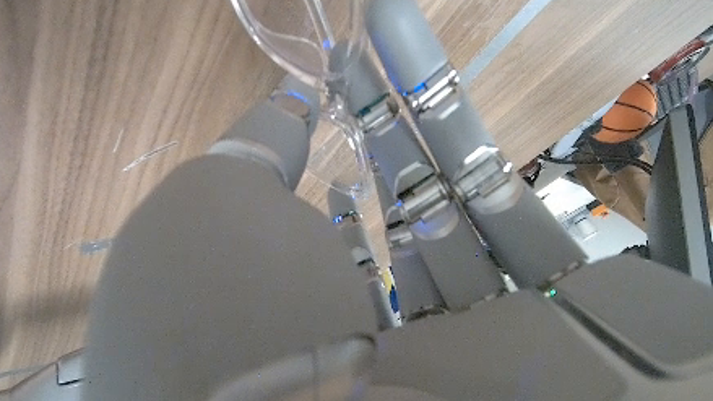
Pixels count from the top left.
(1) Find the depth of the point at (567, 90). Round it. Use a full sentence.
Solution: The range from the camera to the point at (567, 90) is 0.38m.
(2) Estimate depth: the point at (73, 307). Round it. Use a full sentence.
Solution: Looking through the camera, the point at (73, 307) is about 0.33m away.
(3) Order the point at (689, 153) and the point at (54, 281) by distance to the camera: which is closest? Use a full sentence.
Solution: For the point at (689, 153) versus the point at (54, 281), closer to the camera is the point at (54, 281).
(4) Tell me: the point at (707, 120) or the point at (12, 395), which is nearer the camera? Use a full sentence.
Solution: Comparing the point at (707, 120) with the point at (12, 395), the nearer to the camera is the point at (12, 395).
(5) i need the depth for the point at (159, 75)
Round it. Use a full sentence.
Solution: The point at (159, 75) has a depth from the camera of 0.18m.
